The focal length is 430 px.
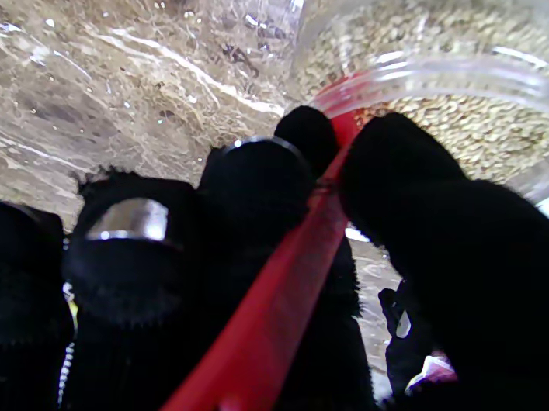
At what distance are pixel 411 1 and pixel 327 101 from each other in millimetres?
32

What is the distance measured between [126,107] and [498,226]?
235 mm

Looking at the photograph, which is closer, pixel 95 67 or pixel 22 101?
pixel 95 67

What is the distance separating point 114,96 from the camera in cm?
24.8

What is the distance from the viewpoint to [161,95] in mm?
242

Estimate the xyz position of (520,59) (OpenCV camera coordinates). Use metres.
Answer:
(0.055, -0.033, 0.103)

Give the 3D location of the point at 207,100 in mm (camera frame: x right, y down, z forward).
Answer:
(-39, -61, 240)

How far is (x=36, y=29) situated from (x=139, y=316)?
21.0 centimetres

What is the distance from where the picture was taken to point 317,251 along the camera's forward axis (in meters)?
0.081

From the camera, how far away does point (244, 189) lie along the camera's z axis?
0.072 m

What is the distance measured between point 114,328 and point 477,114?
4.35 inches

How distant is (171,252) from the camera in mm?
65

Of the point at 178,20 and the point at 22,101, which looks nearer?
the point at 178,20

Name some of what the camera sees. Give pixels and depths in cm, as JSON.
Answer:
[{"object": "jar", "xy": [442, 74], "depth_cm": 10.1}, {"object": "scoop handle", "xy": [264, 339], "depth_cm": 6.5}]

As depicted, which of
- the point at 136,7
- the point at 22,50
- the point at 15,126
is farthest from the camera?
the point at 15,126

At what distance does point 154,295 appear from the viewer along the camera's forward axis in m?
0.063

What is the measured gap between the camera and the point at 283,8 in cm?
18.2

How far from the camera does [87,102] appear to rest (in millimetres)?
257
